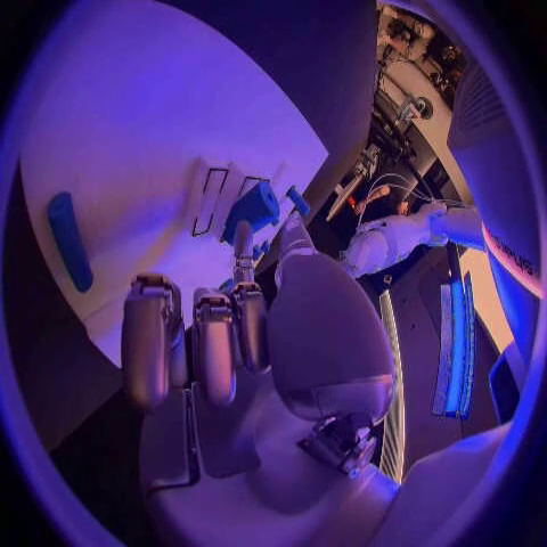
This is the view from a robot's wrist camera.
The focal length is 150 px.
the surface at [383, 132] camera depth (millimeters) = 403
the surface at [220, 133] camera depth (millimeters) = 92
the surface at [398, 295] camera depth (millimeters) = 2142
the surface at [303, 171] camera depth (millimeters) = 247
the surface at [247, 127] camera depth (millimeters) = 104
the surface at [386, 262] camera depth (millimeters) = 347
